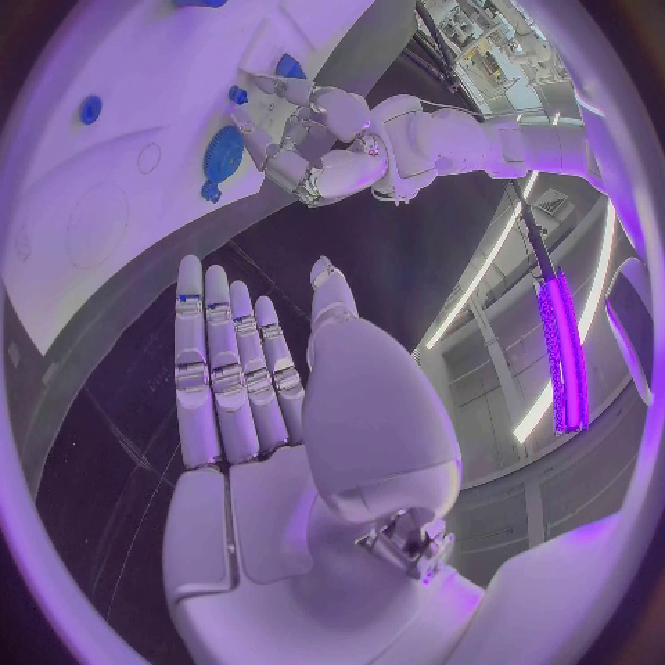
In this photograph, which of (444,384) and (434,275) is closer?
(434,275)

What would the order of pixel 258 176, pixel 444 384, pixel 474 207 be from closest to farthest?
pixel 258 176
pixel 474 207
pixel 444 384

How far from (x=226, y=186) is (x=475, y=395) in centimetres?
284.2

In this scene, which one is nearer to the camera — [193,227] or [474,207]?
[193,227]

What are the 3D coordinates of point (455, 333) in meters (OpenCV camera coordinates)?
(1.966, 0.011, 2.453)

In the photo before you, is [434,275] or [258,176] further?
[434,275]

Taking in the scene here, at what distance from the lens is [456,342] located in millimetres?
2419

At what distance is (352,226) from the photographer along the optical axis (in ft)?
2.788

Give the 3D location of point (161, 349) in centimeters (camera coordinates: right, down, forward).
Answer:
(-64.6, 5.5, 56.7)

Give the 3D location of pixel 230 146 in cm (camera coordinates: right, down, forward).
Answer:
(-11.3, -17.7, 16.3)

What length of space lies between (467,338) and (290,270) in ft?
8.842

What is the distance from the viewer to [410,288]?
103.1 cm

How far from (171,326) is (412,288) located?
1239 mm

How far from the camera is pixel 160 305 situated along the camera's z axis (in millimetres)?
609

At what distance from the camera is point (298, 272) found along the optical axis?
37.12 inches

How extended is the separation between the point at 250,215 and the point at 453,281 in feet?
3.743

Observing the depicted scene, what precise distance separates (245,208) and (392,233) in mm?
762

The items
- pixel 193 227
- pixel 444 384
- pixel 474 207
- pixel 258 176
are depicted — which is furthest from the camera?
pixel 444 384

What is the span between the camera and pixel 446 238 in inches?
33.97

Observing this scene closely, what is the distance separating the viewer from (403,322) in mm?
1149

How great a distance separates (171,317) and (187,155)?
72.8cm

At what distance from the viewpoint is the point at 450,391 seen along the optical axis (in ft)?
7.415

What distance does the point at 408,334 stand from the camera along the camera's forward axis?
1.198 metres
